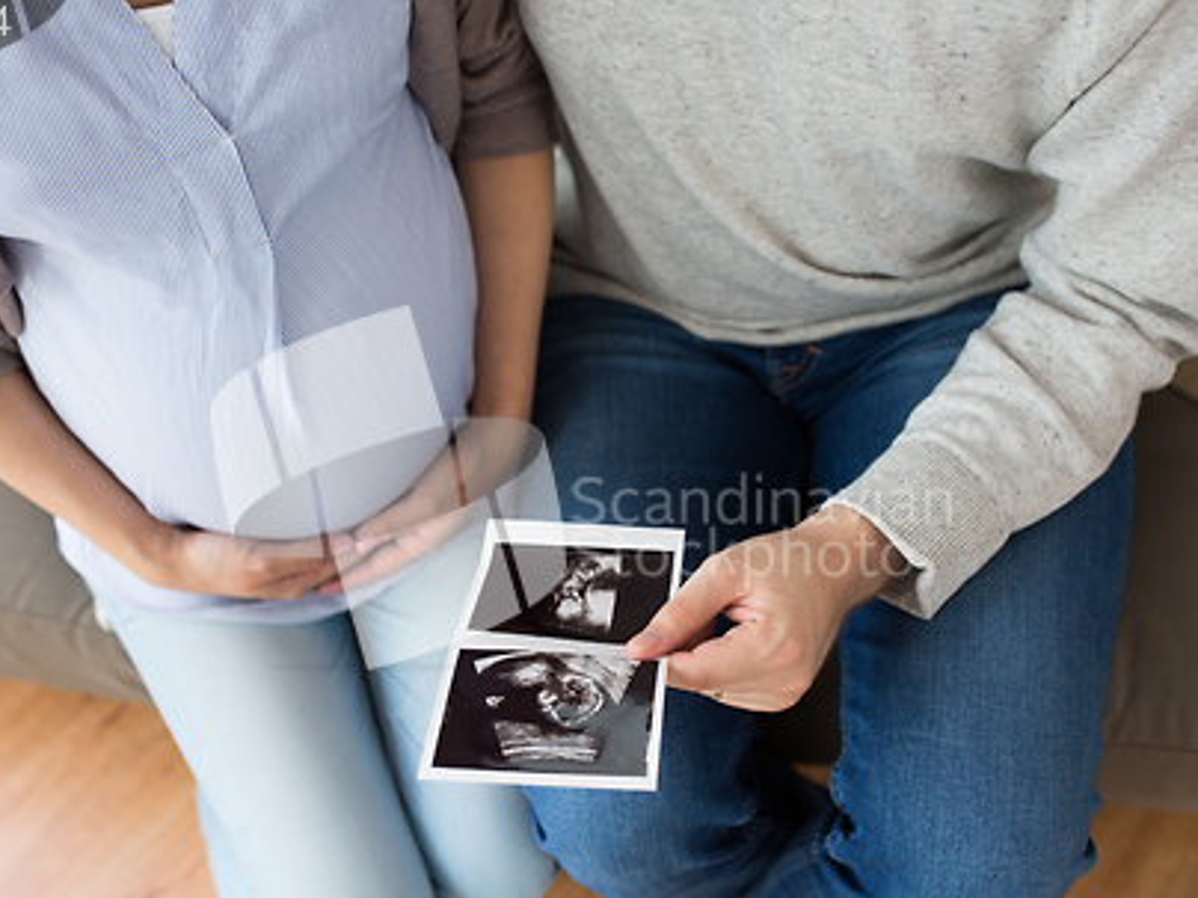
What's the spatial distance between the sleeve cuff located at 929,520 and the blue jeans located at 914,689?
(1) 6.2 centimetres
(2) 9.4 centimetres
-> (2) 9.4 centimetres
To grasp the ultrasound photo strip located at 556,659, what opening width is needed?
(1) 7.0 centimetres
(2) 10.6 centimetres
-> (2) 10.6 centimetres
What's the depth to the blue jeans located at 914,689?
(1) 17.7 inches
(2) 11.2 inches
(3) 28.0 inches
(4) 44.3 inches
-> (3) 28.0 inches
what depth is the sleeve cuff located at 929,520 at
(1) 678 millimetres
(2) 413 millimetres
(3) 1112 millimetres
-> (1) 678 millimetres
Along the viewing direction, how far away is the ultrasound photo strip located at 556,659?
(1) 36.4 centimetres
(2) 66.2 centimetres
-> (2) 66.2 centimetres
